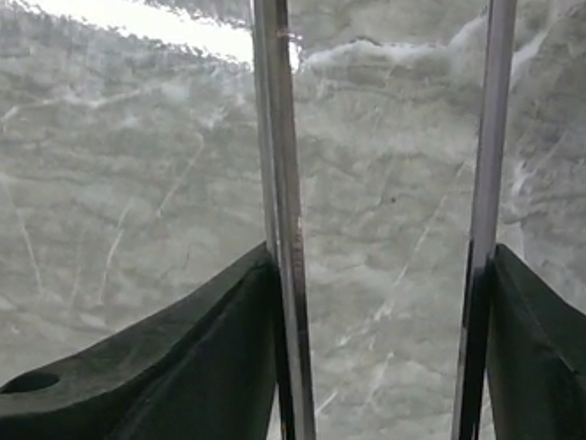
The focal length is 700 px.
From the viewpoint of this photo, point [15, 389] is 8.1 cm away.
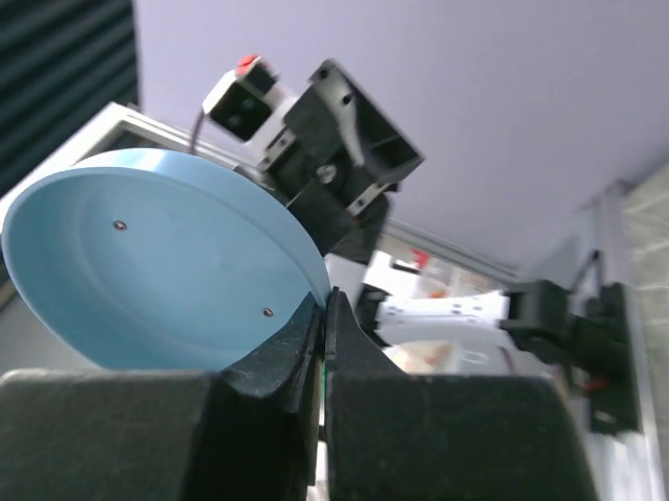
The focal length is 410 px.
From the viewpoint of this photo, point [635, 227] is 58.2 cm away.
